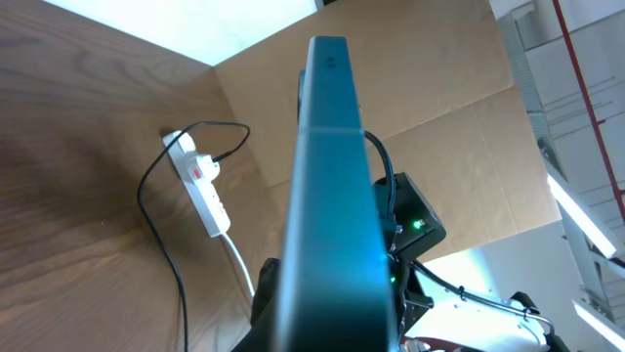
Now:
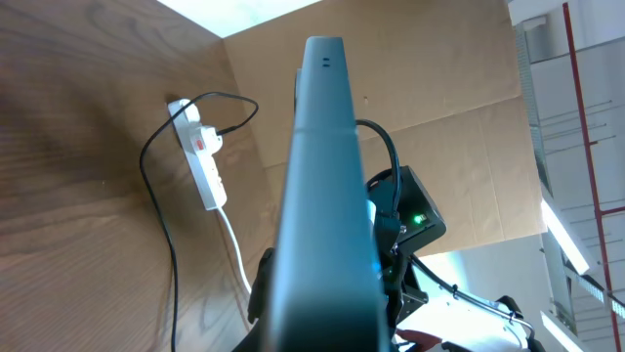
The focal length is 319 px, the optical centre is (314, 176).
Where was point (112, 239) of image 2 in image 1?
[116, 277]
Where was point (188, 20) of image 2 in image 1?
[177, 53]
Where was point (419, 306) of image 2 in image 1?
[425, 312]
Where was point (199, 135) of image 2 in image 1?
[196, 164]
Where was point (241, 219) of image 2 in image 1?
[248, 242]
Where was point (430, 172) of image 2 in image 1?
[433, 172]
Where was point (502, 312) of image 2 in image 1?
[515, 309]
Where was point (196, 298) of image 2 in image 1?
[208, 327]
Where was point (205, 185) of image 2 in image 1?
[207, 212]
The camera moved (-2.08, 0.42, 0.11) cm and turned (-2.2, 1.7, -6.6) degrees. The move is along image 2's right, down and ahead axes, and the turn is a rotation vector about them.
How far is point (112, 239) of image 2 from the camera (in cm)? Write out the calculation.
Same point in image 1: (116, 277)
Lens distortion: small
With the camera's turn undone = (116, 277) rotated by (2.2, -1.7, 6.6) degrees = (95, 241)
Disparity in x = 95 - 112 = -17 px
Pixels from centre = 95 - 314 = -219 px
Depth = (focal length * move right - pixels from centre * move ahead) / disparity = (319 * (-2.08) - (-219) * 0.11) / (-17) = (-663.52 - (-24.09)) / (-17) = -639.43 / (-17) = 37.6 cm
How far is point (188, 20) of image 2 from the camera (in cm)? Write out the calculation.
Same point in image 1: (177, 53)
Lens distortion: small
With the camera's turn undone = (177, 53) rotated by (2.2, -1.7, 6.6) degrees = (180, 21)
Disparity in x = 180 - 188 = -8 px, too small to triangulate
Estimated depth ~ 75.7 cm
